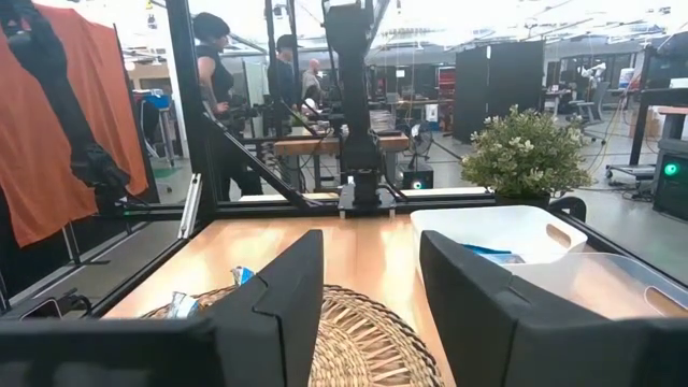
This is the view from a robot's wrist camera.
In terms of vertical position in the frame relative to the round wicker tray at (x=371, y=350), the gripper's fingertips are further up.
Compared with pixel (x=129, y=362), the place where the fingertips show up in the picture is higher.
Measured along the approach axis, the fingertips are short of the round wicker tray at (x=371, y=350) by 17.9 cm.
